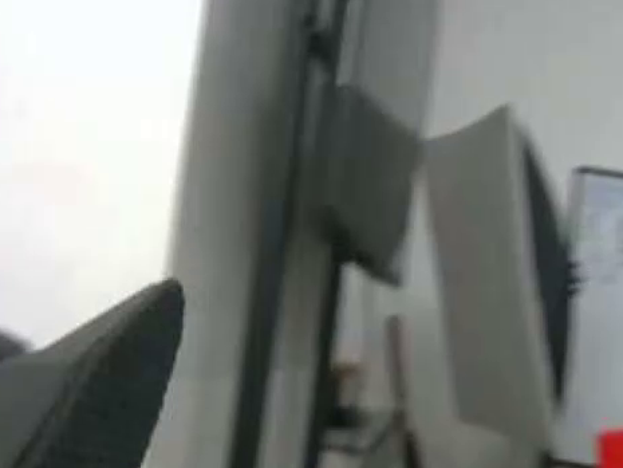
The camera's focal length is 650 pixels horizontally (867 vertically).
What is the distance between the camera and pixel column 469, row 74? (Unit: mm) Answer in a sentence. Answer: Pixel column 469, row 74 appears at a camera distance of 2890 millimetres.
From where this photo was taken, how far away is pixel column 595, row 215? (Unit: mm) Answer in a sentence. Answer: Pixel column 595, row 215 appears at a camera distance of 2477 millimetres.
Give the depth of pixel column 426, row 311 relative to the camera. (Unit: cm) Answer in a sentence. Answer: The camera is separated from pixel column 426, row 311 by 299 centimetres.
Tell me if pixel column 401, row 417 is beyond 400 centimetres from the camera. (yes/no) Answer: No
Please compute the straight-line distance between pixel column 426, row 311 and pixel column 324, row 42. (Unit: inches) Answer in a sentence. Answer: A string stretched from pixel column 426, row 311 to pixel column 324, row 42 would measure 82 inches.
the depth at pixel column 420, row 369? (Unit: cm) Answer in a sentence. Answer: From the viewpoint of this photo, pixel column 420, row 369 is 300 centimetres away.
